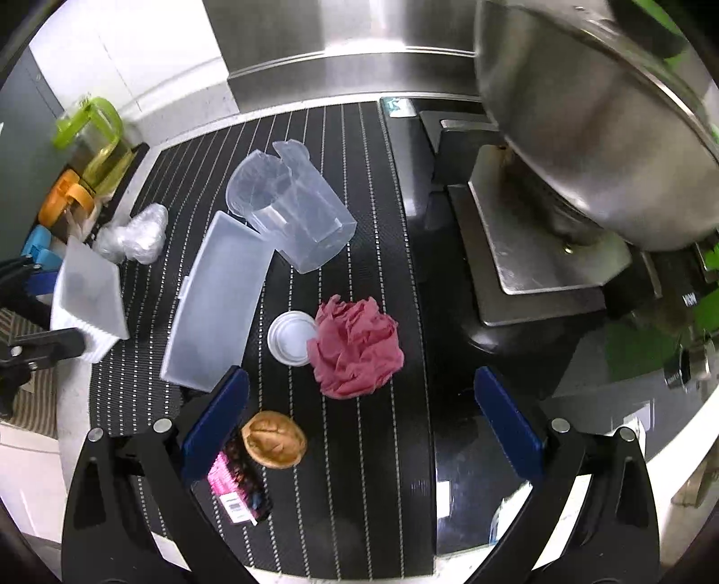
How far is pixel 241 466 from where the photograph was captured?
131mm

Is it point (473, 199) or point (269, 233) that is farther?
point (473, 199)

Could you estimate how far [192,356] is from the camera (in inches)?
5.27

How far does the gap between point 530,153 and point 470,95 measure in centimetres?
24.7

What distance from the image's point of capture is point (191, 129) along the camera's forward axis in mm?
289

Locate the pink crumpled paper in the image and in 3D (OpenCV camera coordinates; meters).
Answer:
[355,351], at (-0.002, 0.030, 0.135)

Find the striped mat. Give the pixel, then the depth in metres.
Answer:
(360, 449), 0.141 metres

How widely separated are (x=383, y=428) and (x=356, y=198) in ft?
0.538

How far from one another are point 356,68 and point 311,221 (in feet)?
0.804

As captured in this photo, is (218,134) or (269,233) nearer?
(269,233)

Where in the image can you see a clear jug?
(292, 211)

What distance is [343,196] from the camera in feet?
0.688

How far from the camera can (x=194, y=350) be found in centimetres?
13.5

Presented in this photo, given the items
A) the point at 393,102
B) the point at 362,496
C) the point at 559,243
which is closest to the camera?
the point at 362,496

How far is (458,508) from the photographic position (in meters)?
0.118

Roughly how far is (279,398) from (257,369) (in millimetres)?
24

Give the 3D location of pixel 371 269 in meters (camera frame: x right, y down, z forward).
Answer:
(0.008, -0.014, 0.184)

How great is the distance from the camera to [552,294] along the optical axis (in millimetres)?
156

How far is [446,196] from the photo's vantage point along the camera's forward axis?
0.198 meters

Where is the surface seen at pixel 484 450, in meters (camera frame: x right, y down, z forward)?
(0.073, 0.093, 0.131)
